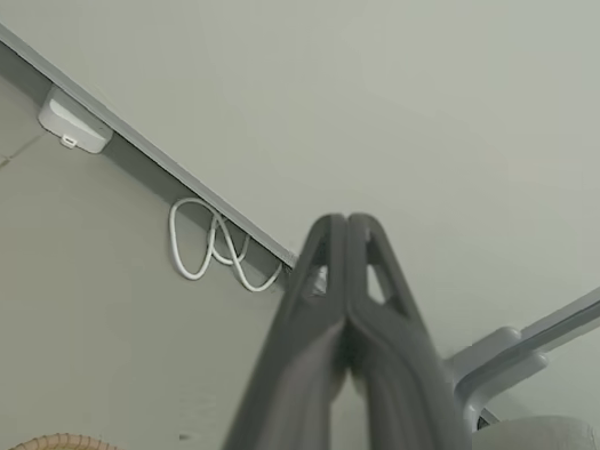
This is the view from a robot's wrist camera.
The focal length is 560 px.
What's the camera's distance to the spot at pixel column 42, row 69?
752 millimetres

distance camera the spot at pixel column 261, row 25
674 millimetres

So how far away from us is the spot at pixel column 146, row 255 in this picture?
788 millimetres

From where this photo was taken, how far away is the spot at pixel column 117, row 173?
832 millimetres

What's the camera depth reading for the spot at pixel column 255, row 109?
742 millimetres

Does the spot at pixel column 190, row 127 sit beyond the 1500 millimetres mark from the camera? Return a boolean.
False

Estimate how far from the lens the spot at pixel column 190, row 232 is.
864 millimetres

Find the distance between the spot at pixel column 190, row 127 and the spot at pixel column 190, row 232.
170 millimetres

